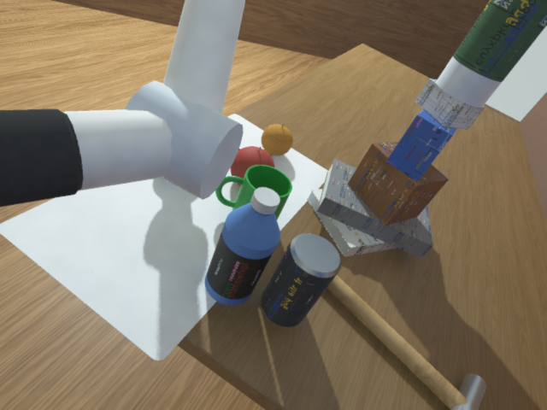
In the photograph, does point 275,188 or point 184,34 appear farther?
point 275,188

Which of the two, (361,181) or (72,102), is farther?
(72,102)

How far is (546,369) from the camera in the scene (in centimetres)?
58.6

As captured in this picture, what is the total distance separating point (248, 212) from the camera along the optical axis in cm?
40.0

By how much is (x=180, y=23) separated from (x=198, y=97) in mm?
68

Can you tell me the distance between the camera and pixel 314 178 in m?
0.77

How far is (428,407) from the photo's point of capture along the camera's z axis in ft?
1.52

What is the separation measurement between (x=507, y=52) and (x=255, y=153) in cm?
38.4

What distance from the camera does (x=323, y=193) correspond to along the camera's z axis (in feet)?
2.22

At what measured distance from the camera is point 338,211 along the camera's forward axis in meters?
0.63

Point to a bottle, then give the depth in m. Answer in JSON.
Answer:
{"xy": [244, 248], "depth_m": 0.402}

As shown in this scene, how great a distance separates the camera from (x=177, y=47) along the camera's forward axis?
25.0 centimetres

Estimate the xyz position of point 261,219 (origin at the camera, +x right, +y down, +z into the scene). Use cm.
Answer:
(-1.3, 1.6, 39.7)

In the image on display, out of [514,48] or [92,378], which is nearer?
[514,48]

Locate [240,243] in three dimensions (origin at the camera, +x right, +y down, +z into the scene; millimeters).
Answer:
(-37, 42, 400)

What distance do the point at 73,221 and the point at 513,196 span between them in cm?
112.3

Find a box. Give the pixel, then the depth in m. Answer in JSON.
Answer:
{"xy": [393, 186], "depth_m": 0.594}

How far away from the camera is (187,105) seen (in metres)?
0.23

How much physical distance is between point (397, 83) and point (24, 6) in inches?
89.32
